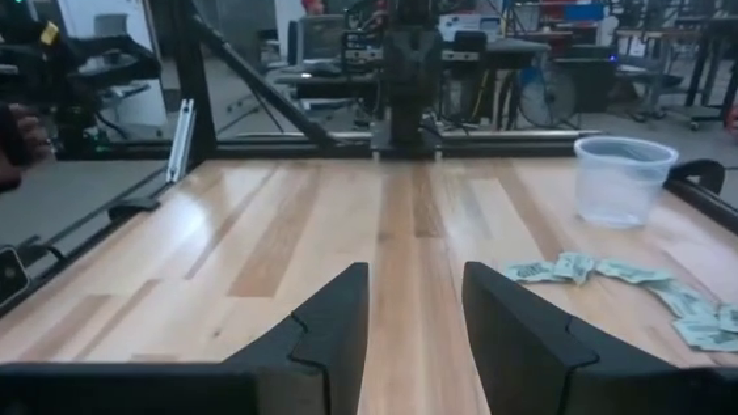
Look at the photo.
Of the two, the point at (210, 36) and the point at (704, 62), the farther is the point at (704, 62).
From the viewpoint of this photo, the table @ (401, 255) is 17.4 inches away.
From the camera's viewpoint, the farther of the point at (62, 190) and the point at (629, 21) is the point at (629, 21).
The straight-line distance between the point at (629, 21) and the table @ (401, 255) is 178.8 inches.
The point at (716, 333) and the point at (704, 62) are 178.5 inches apart.
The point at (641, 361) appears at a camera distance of 2.3 inches.
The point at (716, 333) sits 12.5 inches from the camera.
